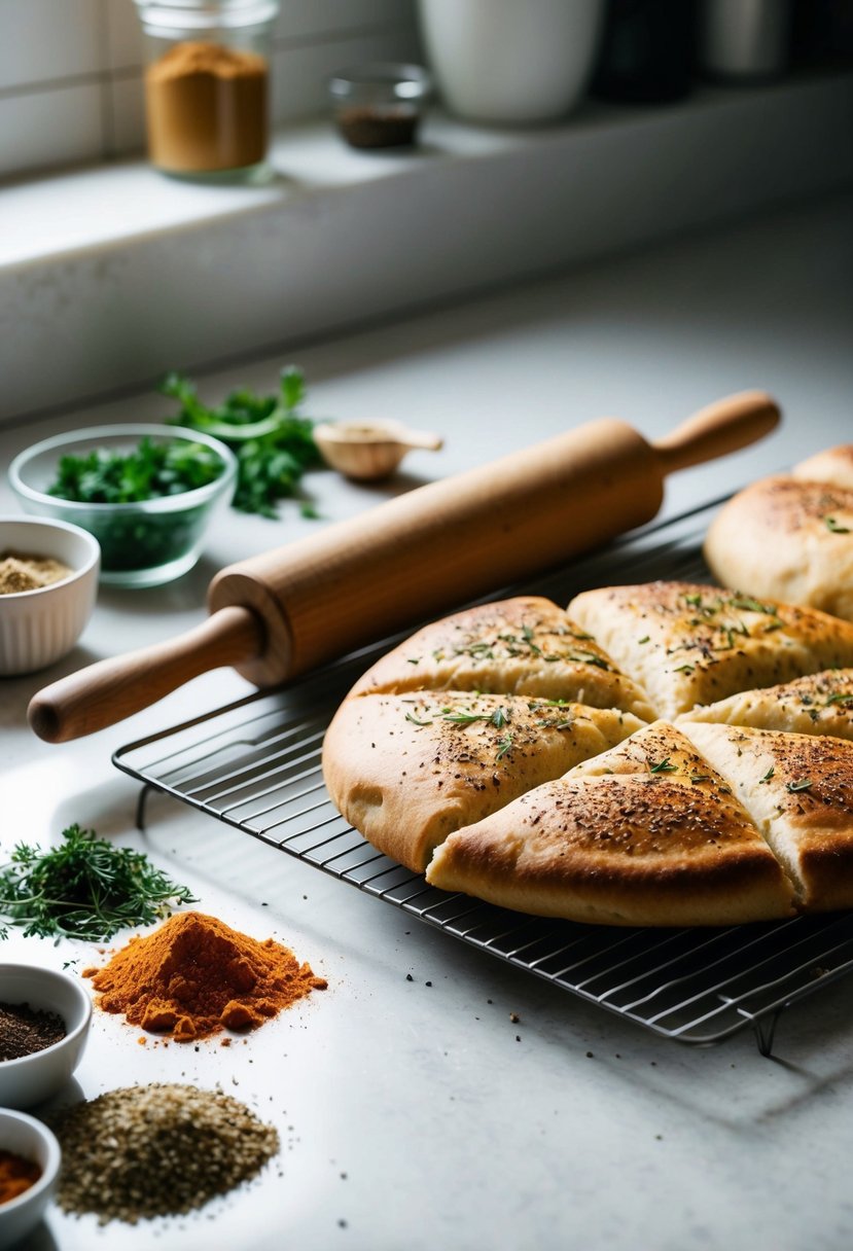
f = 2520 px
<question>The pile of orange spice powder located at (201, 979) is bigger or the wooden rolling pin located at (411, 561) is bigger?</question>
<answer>the wooden rolling pin</answer>
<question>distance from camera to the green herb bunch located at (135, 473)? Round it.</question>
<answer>4 feet</answer>
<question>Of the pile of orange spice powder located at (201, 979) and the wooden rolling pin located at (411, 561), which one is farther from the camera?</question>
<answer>the wooden rolling pin</answer>
